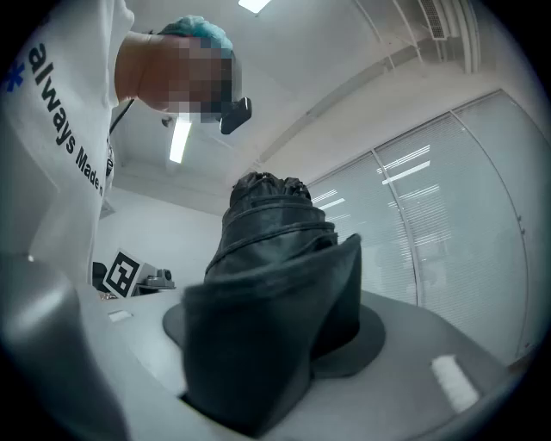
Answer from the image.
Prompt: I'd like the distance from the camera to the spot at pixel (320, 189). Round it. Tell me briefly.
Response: Maybe 7 ft.

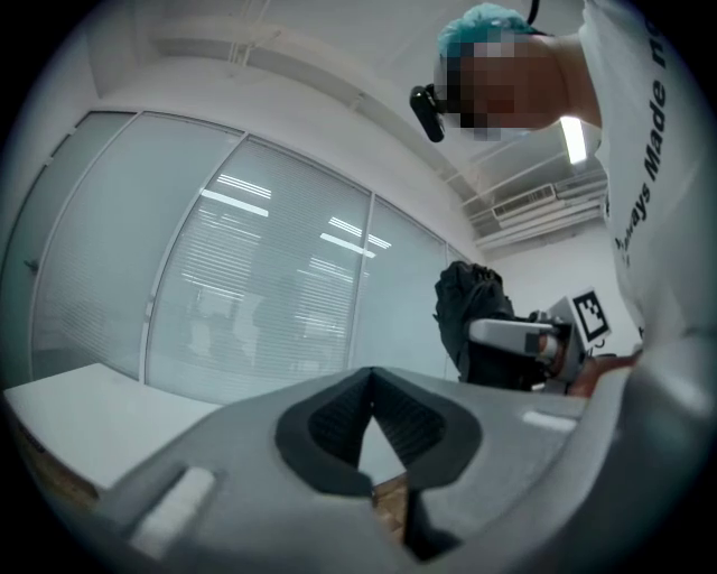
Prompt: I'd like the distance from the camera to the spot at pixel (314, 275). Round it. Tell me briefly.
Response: Maybe 4 ft.

